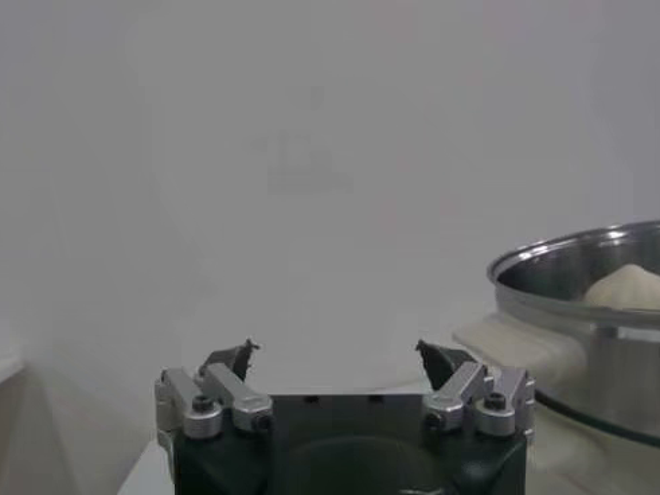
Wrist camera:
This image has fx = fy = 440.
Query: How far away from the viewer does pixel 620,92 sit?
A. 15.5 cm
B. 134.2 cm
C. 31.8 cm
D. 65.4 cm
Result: D
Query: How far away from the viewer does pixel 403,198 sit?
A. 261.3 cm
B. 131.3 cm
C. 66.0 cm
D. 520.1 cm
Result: C
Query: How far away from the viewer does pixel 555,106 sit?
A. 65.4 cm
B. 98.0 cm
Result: A
